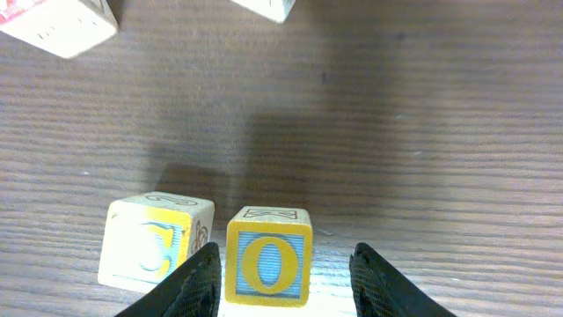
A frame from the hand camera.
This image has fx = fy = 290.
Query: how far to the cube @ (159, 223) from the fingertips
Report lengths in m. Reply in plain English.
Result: The Euclidean distance from the gripper fingertips to the cube @ (159, 223) is 0.044 m.
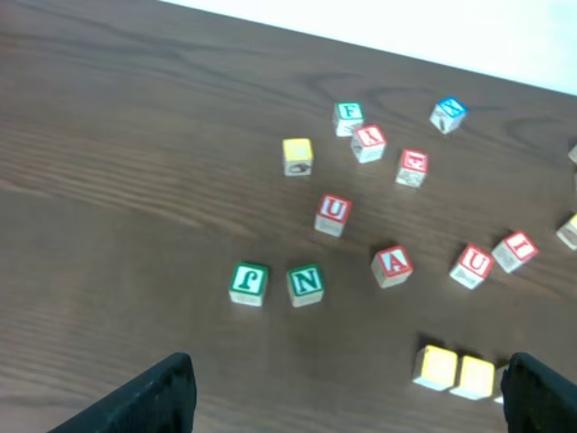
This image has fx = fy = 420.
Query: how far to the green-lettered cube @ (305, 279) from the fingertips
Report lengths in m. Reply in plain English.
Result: The Euclidean distance from the gripper fingertips to the green-lettered cube @ (305, 279) is 0.304 m.
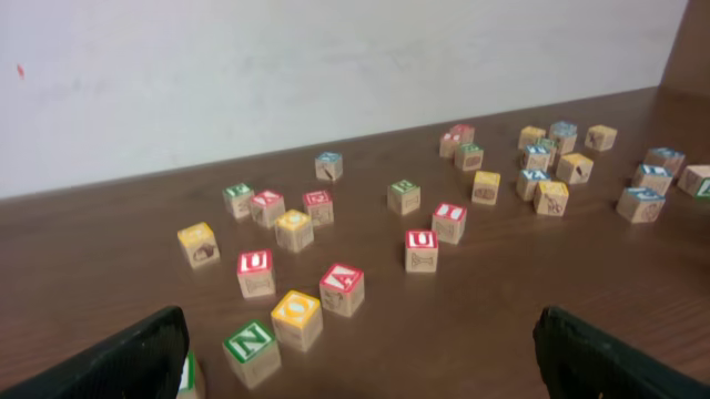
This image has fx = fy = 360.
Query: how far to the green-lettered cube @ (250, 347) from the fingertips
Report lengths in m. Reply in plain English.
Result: The Euclidean distance from the gripper fingertips to the green-lettered cube @ (250, 347) is 0.189 m.
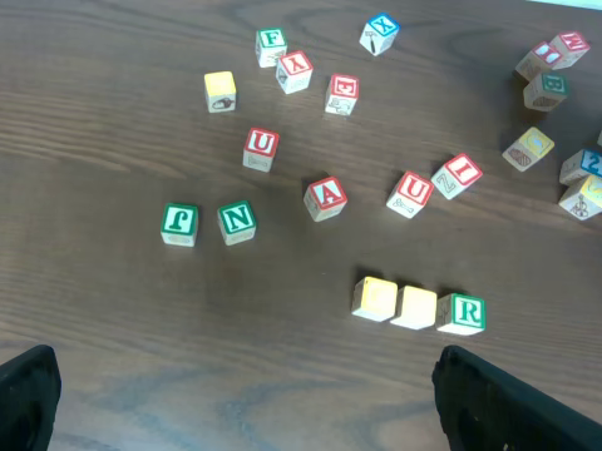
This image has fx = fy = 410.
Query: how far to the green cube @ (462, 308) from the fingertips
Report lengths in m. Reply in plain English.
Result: The Euclidean distance from the gripper fingertips to the green cube @ (462, 308) is 0.329 m.
